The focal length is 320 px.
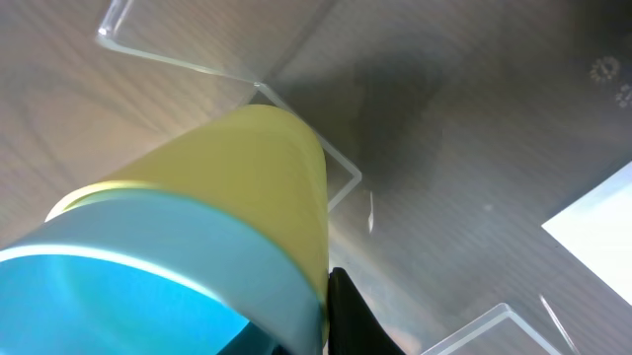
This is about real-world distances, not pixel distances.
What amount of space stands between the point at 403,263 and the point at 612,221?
94 millimetres

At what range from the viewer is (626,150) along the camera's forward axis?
13.3cm

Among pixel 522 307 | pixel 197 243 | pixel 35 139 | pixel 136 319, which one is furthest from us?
pixel 35 139

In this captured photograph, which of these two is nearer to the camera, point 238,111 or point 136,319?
point 136,319

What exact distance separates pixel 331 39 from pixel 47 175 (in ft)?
0.655

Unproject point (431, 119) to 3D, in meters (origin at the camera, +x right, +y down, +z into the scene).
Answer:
(0.054, -0.026, 0.146)

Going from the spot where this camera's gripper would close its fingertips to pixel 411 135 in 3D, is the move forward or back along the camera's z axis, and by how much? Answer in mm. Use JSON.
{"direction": "forward", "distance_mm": 56}

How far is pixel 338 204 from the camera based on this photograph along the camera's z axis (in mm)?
168

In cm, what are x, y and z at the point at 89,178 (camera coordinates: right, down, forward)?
(-14.0, 0.2, 19.9)

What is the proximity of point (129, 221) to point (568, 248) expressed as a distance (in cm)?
18.0

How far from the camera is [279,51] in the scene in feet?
0.497

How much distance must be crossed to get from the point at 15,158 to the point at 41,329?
18.9 centimetres

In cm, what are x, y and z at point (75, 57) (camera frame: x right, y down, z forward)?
(-13.2, -6.6, 17.6)

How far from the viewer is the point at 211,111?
0.551ft

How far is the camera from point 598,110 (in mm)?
131

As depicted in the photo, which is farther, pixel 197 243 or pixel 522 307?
pixel 522 307

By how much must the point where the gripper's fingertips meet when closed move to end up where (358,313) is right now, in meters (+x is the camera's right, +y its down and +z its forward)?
(0.010, -0.005, -0.025)

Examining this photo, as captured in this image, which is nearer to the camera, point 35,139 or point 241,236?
point 241,236

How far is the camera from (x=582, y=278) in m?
0.153

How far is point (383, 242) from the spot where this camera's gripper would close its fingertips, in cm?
8.4

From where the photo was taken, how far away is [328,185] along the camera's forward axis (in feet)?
0.546

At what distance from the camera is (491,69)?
0.135 meters

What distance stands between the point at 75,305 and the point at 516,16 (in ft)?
0.596

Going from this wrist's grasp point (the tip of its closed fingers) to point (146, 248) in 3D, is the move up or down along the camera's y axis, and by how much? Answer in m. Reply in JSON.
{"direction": "up", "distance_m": 0.022}

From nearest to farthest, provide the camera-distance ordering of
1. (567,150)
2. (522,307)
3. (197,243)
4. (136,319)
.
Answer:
1. (197,243)
2. (136,319)
3. (567,150)
4. (522,307)

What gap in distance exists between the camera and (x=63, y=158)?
0.653 ft

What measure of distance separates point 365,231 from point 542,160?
0.087 m
